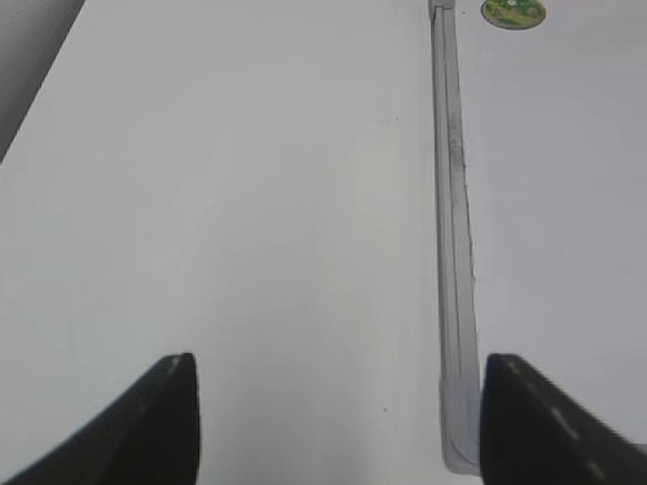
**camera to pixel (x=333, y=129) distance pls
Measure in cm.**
48.8

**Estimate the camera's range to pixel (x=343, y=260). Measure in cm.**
41.4

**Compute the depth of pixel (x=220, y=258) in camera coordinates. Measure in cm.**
42.0

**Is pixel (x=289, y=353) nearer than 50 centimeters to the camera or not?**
Yes.

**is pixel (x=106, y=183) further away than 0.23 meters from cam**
Yes.

